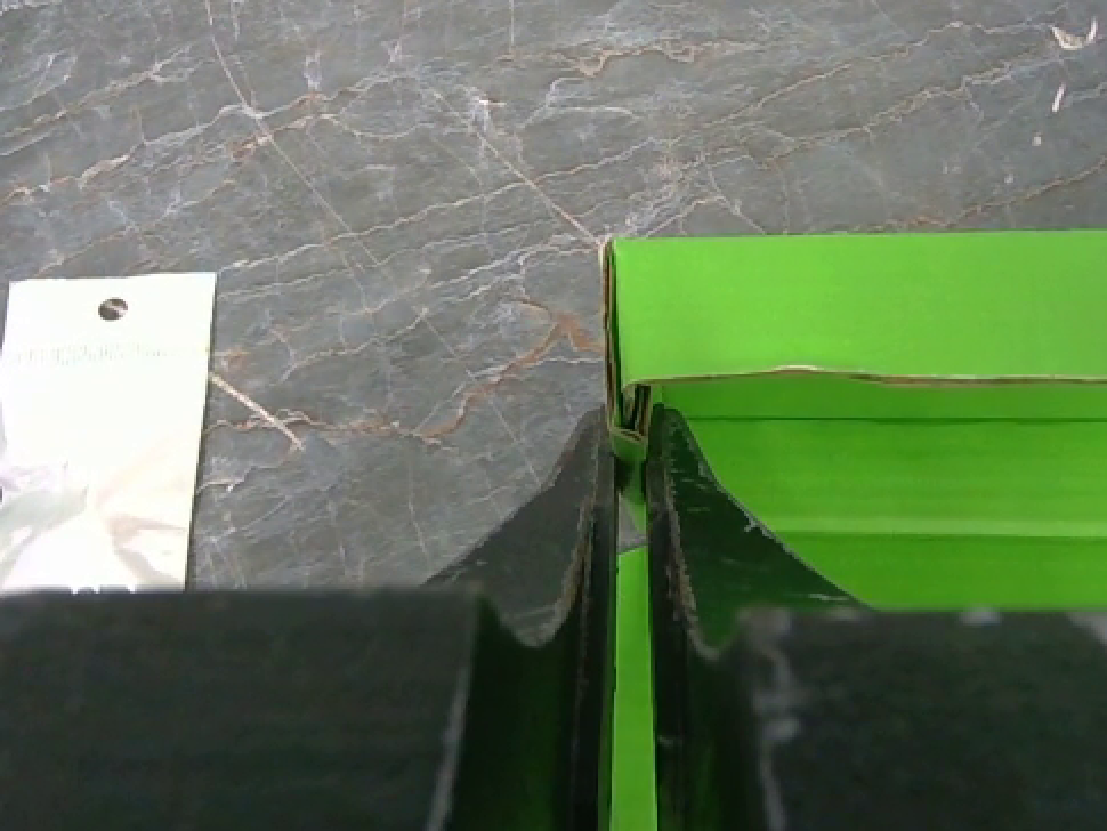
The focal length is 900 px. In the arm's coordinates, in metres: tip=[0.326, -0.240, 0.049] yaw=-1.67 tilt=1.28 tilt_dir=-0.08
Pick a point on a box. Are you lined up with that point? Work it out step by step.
Box: pixel (1012, 421)
Spot straight below the gripper: (634, 438)
Offset right in the image: about 0.073 m
Offset up in the image: about 0.010 m
Image right, in the arm's axes = (cos(yaw), sin(yaw)) = (cos(-1.67), sin(-1.67)) = (-0.099, -0.995)
Image up, in the arm's axes = (-sin(yaw), cos(yaw)) = (0.995, -0.099)
Move = offset right * image right + offset up * image up = 0.073 * (-0.099, -0.995) + 0.010 * (0.995, -0.099) = (0.003, -0.074) m
Goal = tip + move = (0.326, -0.240) + (0.003, -0.074) = (0.329, -0.314) m
Distance to move = sqrt(0.003^2 + (-0.074)^2) = 0.074 m
Lined up (within 0.02 m)? 0.074 >= 0.02, so no
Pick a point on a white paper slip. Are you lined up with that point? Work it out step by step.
White paper slip: pixel (103, 355)
Spot straight below the gripper: (634, 438)
Offset right in the image: about -0.122 m
Offset up in the image: about 0.031 m
Image right, in the arm's axes = (cos(yaw), sin(yaw)) = (cos(-1.67), sin(-1.67)) = (-0.099, -0.995)
Image up, in the arm's axes = (-sin(yaw), cos(yaw)) = (0.995, -0.099)
Move = offset right * image right + offset up * image up = -0.122 * (-0.099, -0.995) + 0.031 * (0.995, -0.099) = (0.043, 0.118) m
Goal = tip + move = (0.326, -0.240) + (0.043, 0.118) = (0.369, -0.122) m
Distance to move = sqrt(0.043^2 + 0.118^2) = 0.126 m
Lined up (within 0.02 m)? 0.126 >= 0.02, so no
